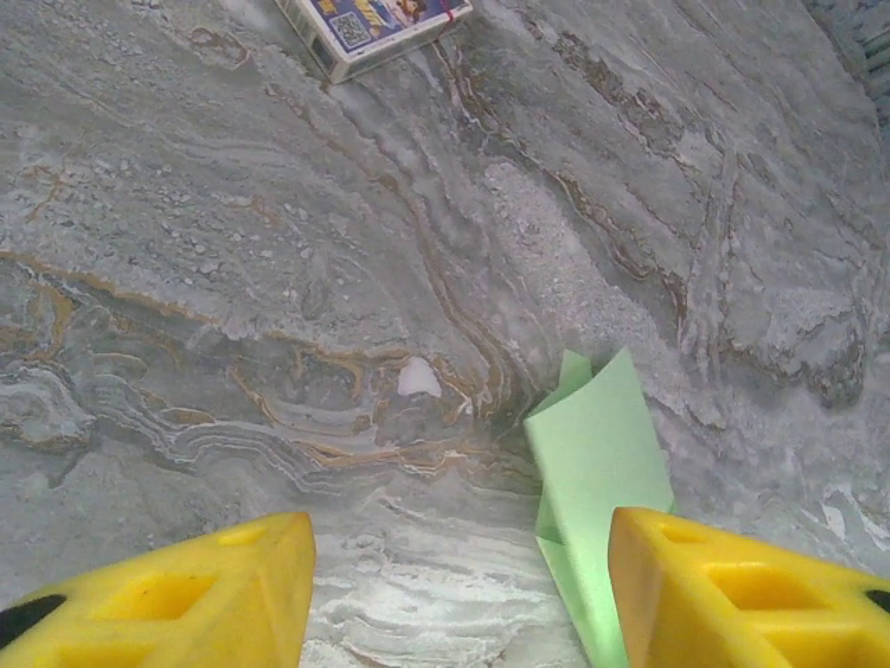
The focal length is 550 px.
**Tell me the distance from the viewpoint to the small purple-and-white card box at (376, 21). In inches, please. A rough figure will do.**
About 10 inches.

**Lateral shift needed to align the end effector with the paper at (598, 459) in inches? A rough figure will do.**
Right: 3 inches.

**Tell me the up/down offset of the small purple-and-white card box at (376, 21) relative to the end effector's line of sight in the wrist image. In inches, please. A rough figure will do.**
Up: 4 inches.

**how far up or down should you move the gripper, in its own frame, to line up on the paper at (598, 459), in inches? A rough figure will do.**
Down: 4 inches.

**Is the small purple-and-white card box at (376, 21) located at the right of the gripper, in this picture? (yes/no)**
No.

